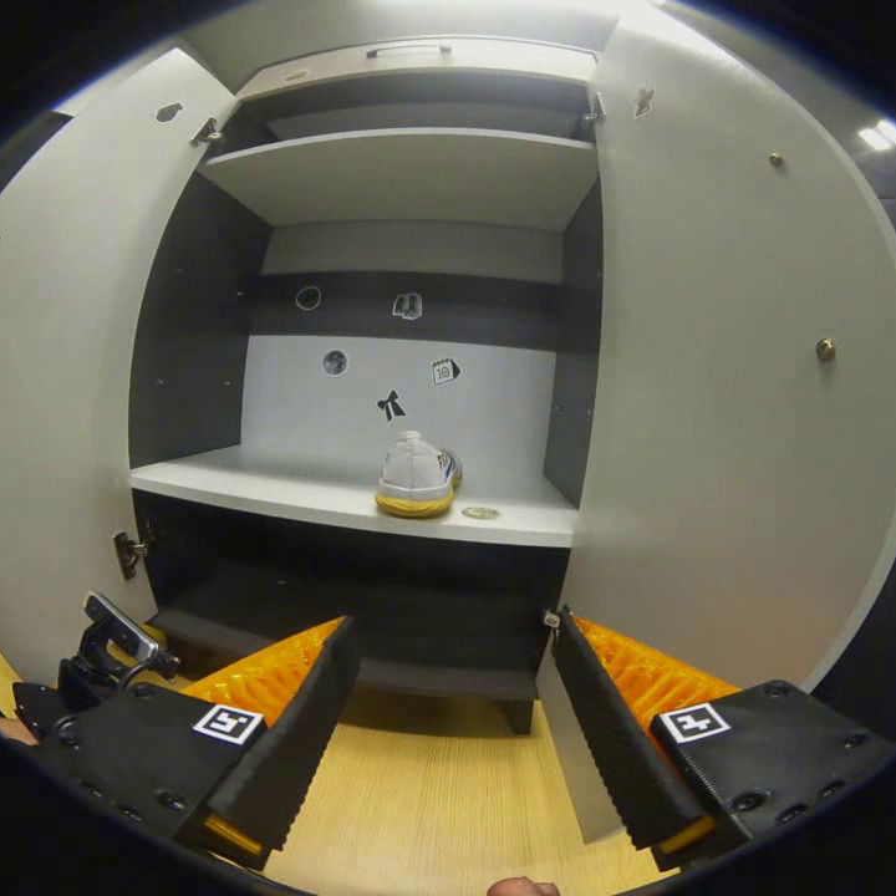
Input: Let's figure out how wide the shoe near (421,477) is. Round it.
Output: 6 centimeters wide.
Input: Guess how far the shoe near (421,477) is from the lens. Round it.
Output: The depth is 32 centimeters.
